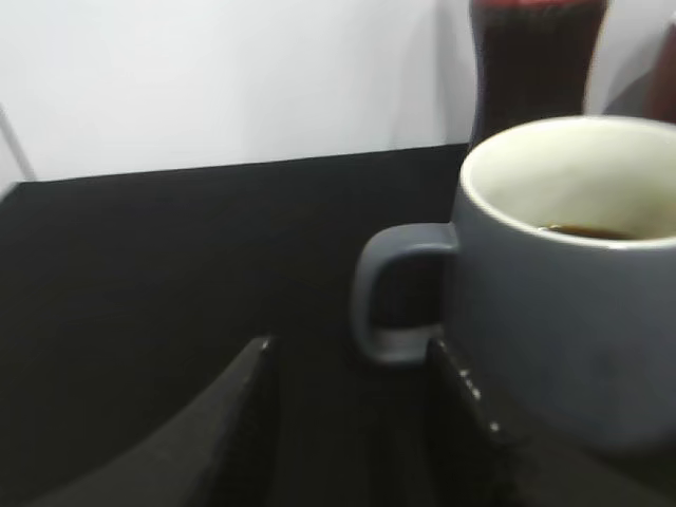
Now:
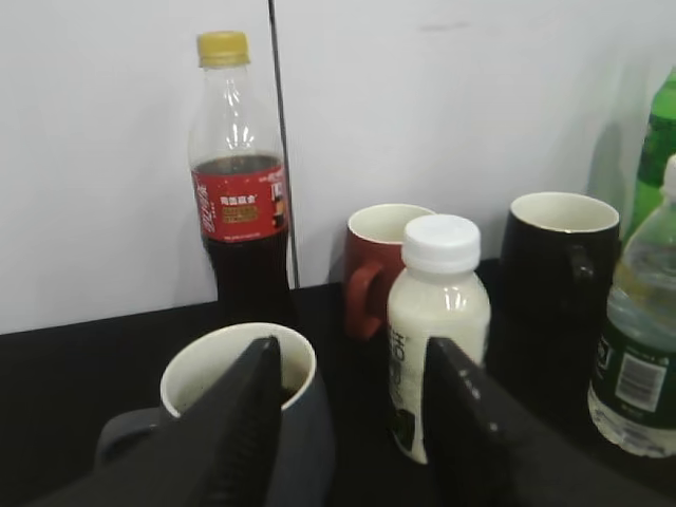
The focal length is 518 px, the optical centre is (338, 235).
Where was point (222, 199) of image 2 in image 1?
out of view
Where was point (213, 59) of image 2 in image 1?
out of view
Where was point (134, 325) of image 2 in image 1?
[346, 166]
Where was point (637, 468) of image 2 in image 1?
out of view
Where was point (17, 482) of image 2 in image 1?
[233, 317]
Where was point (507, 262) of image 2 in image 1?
out of view
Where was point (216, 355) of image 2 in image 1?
[517, 166]
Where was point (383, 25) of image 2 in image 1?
out of view
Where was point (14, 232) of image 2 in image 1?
[215, 38]
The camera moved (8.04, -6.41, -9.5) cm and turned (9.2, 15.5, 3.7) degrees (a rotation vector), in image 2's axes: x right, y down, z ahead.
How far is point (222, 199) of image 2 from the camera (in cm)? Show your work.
Match in image 1: out of view, so can't triangulate
Estimated depth ≈ 32.7 cm
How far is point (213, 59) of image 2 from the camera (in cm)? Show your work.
Match in image 1: out of view, so can't triangulate
Estimated depth ≈ 31.3 cm
